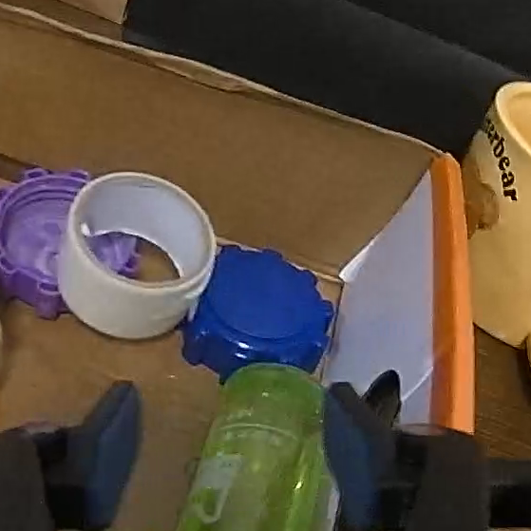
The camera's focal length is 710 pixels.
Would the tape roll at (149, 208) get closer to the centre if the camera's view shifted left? yes
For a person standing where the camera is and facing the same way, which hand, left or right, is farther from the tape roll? right
